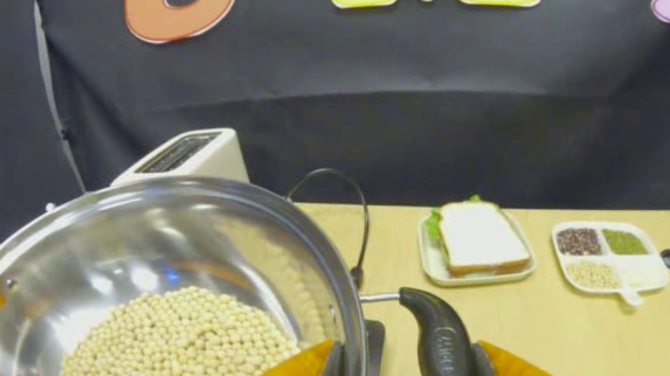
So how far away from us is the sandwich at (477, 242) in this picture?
Roughly 46.1 cm.
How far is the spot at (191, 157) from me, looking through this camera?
Roughly 50.1 cm.
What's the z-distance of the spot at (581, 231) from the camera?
Roughly 46.6 cm.
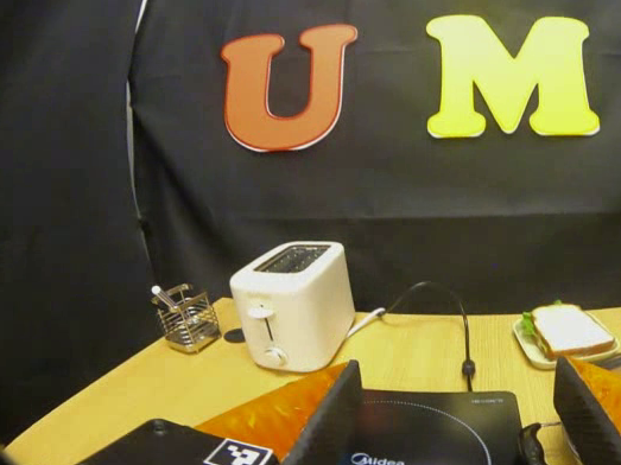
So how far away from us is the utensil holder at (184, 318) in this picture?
Roughly 56.4 cm.
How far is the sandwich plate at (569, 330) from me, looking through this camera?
Roughly 42.5 cm.
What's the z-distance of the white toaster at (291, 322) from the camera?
Roughly 48.1 cm.
